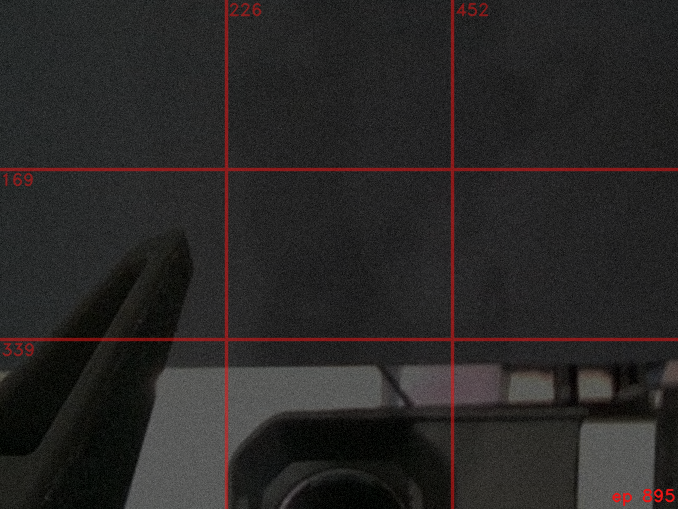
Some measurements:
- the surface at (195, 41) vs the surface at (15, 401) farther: surface at (195, 41)
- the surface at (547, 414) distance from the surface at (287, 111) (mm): 271
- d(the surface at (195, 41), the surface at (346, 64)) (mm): 64
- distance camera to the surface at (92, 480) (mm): 84
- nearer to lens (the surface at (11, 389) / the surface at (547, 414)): surface at (11, 389)
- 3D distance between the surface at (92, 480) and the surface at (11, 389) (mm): 15
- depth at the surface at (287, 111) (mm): 311
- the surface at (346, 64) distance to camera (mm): 300
